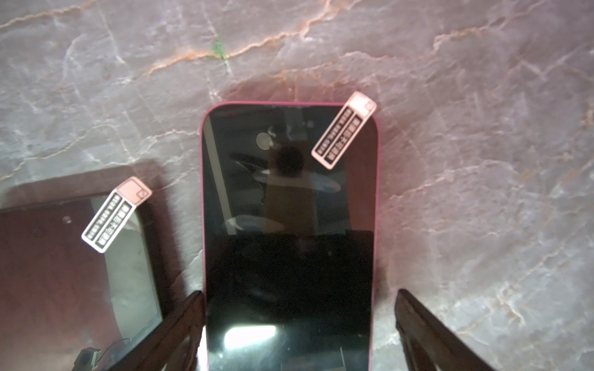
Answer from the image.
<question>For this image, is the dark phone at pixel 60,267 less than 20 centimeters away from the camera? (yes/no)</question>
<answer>Yes.</answer>
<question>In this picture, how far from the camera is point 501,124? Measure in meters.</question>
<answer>0.10 meters.</answer>
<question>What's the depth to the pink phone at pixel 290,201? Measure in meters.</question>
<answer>0.09 meters.</answer>
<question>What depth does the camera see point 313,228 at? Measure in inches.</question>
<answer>4 inches.</answer>
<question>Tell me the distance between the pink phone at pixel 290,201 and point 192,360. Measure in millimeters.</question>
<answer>70 millimeters.</answer>
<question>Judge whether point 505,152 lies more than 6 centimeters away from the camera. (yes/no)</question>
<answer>Yes.</answer>
